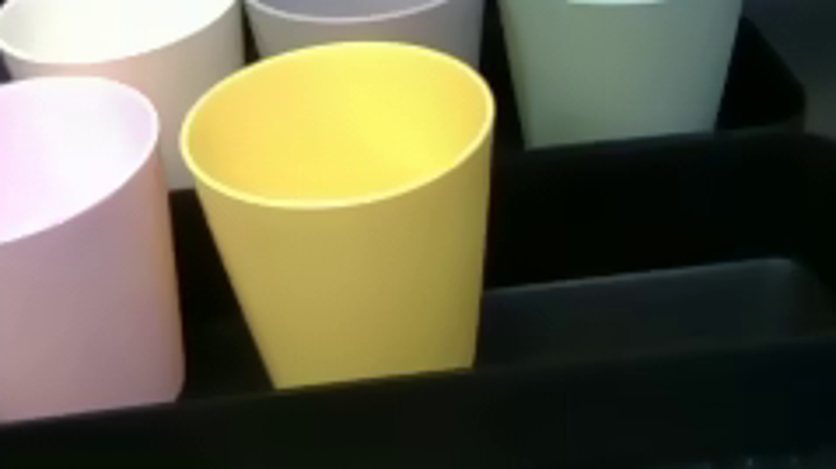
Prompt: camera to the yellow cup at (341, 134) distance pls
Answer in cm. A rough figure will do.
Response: Close to 30 cm.

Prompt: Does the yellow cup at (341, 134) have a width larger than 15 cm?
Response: No

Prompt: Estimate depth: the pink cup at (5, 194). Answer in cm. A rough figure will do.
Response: Around 30 cm.

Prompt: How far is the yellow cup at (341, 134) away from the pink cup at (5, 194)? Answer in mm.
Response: About 90 mm.

